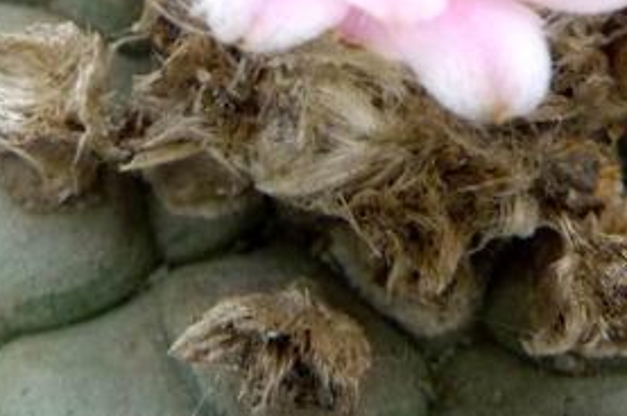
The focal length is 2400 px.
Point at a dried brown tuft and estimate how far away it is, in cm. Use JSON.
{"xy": [342, 150], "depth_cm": 9.8}
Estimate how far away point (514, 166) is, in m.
0.100
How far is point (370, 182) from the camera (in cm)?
10.1
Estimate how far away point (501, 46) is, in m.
0.086
